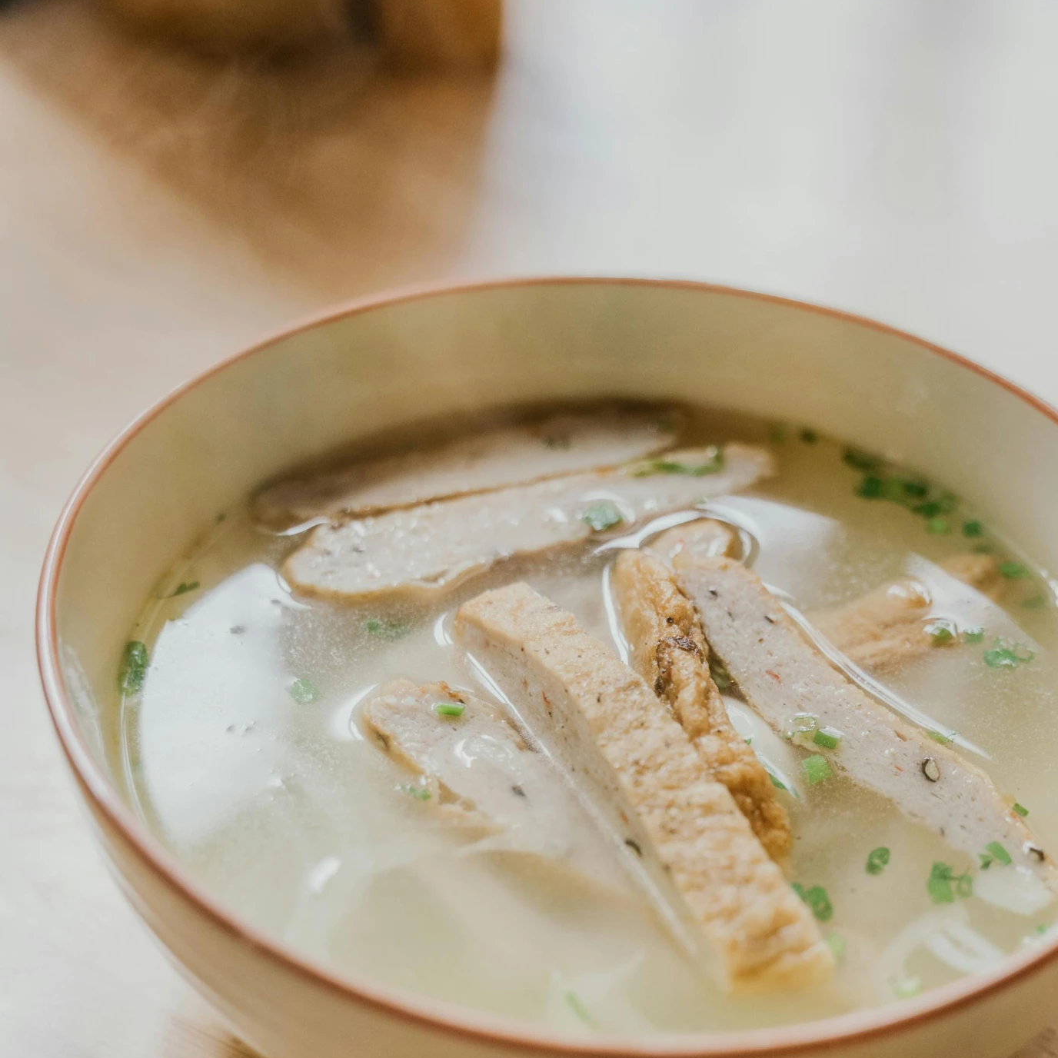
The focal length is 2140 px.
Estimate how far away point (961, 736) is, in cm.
32.8
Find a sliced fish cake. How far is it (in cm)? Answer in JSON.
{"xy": [507, 527], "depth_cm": 35.7}
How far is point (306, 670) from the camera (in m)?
0.331
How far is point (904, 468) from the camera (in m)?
0.368
